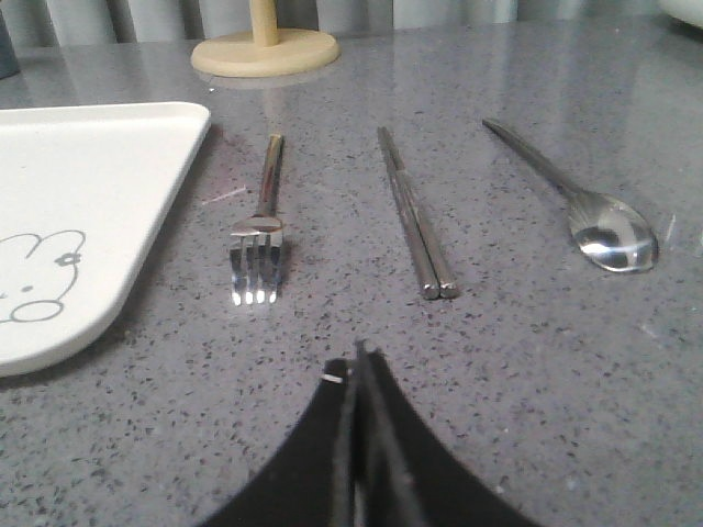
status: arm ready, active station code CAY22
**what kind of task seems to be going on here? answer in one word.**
tidying

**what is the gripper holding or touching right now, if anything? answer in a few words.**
nothing at the moment

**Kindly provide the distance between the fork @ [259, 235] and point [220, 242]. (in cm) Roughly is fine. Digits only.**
4

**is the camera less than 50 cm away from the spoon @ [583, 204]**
yes

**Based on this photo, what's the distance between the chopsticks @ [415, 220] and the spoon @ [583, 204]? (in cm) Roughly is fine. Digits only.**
8

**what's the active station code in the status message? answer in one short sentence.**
the active station code is CAY22.

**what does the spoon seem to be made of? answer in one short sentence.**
it looks like it's made of shiny metal.

